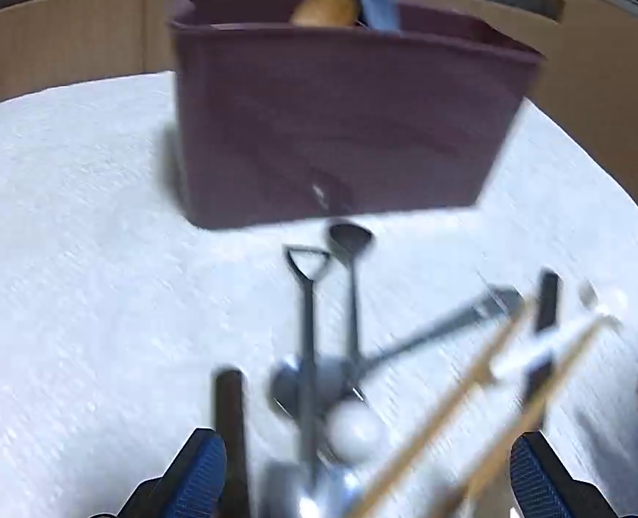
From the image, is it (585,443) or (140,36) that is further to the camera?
(140,36)

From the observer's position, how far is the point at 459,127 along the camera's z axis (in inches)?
8.62

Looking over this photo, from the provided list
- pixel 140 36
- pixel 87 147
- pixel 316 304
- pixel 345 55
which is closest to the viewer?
pixel 345 55

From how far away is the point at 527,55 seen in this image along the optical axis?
196 millimetres

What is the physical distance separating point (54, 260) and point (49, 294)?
0.074ft

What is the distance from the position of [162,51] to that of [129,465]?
1.175 ft

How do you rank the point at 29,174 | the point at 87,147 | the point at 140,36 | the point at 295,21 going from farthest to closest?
the point at 140,36
the point at 87,147
the point at 29,174
the point at 295,21

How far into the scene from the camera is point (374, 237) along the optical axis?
9.25 inches

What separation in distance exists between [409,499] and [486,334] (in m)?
0.09

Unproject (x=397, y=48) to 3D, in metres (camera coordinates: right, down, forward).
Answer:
(0.031, -0.091, 0.177)

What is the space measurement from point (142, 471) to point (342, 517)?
0.07 metres

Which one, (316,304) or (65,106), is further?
(65,106)

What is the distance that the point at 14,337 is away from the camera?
16.6 centimetres

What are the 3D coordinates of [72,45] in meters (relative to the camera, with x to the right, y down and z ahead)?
(-0.226, -0.198, 0.334)

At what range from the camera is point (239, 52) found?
0.532 ft

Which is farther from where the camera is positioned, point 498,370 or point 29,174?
point 29,174

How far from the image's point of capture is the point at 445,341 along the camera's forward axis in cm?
19.2

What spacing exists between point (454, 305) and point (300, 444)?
0.10 m

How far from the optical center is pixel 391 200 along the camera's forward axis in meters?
0.24

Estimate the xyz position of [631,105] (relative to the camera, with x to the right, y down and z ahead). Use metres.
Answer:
(0.454, -0.247, 0.530)

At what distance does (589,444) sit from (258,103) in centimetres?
20.4

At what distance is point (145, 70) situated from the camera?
1.232 feet

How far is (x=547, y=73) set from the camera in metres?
0.47
